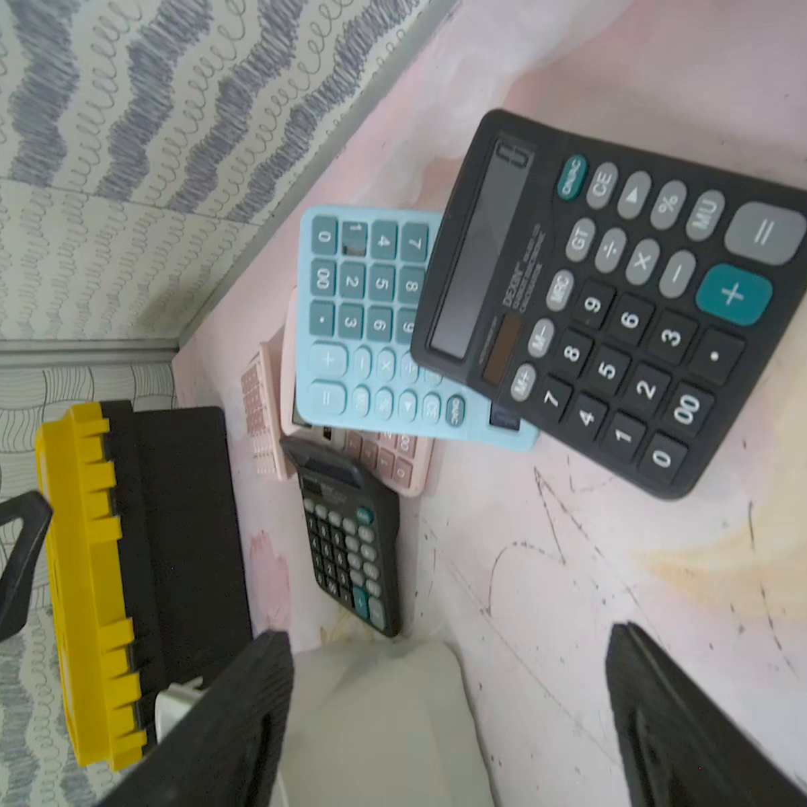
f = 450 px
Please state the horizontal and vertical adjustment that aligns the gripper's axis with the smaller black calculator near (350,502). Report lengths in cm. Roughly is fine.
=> left 7 cm, down 14 cm
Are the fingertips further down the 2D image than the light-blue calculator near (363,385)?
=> yes
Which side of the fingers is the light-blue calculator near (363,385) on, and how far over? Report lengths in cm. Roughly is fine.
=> left 5 cm
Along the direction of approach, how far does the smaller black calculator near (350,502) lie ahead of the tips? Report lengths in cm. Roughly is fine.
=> about 21 cm
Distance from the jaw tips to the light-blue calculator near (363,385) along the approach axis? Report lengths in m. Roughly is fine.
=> about 0.18 m
